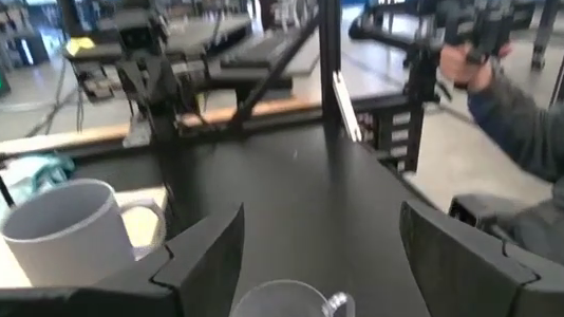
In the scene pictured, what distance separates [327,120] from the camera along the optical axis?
75.9cm

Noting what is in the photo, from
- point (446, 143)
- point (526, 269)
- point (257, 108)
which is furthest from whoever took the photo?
point (446, 143)

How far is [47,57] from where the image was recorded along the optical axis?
4425 millimetres

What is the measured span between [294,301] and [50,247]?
197mm

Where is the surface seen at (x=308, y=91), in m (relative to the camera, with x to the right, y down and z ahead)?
(0.072, -0.178, 0.909)

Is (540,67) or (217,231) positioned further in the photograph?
(540,67)

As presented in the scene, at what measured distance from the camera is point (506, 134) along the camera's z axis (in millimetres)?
679

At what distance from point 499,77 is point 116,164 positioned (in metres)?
0.76

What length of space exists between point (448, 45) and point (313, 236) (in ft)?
1.58

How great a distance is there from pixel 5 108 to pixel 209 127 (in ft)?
12.52

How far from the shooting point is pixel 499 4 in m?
0.58

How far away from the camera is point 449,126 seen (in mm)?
2563

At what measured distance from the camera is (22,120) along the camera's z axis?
3144mm

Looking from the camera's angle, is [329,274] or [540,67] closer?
[329,274]

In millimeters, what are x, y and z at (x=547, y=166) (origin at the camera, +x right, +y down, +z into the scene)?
(524, 16, 651)

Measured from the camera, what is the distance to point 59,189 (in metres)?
0.33

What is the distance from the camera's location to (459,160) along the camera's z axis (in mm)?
2110

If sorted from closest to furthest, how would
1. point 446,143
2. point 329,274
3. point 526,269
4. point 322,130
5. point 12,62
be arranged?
point 526,269 < point 329,274 < point 322,130 < point 446,143 < point 12,62

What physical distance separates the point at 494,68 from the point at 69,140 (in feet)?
2.95

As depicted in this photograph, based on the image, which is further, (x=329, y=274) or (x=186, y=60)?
(x=186, y=60)

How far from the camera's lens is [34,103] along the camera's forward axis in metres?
3.43

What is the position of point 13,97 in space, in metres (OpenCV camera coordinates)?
(-2.820, -0.638, 3.651)

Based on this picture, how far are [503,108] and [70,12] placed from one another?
3.941 feet
